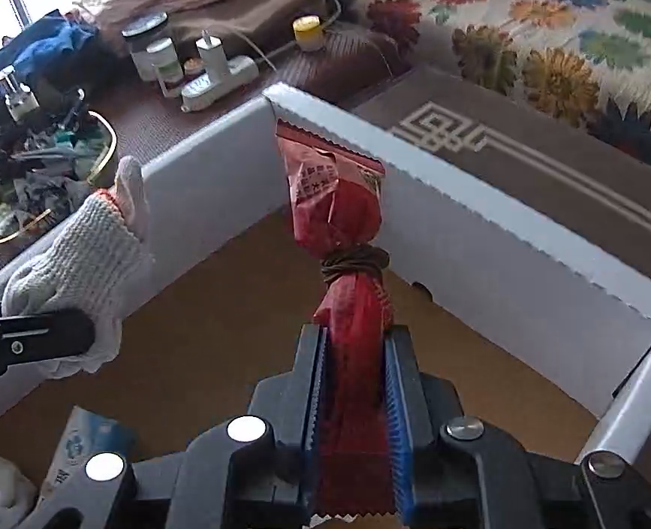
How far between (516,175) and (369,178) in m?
0.273

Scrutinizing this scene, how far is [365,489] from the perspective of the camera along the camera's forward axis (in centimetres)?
9.8

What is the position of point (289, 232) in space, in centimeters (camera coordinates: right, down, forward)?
(-2.9, -2.5, 36.8)

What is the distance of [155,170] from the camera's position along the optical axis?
0.959 ft

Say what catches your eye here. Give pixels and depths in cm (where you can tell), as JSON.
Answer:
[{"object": "blue-and-white carton", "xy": [83, 450]}, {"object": "red snack packet", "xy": [349, 276], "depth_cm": 12.9}]

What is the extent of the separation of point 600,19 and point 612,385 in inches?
31.94

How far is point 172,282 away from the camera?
13.95 inches

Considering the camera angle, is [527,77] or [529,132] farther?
[527,77]

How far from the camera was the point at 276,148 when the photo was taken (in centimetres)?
34.8

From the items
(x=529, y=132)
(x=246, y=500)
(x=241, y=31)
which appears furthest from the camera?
(x=241, y=31)

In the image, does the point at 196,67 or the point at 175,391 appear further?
the point at 196,67

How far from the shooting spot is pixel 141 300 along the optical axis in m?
0.343

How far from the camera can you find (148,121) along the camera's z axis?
2.220ft

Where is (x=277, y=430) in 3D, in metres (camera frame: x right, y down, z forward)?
(-0.009, 0.029, 0.077)

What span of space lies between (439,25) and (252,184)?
24.02 inches

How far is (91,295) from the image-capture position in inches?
7.17

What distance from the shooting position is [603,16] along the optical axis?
0.689m

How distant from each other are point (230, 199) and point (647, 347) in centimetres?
29.5
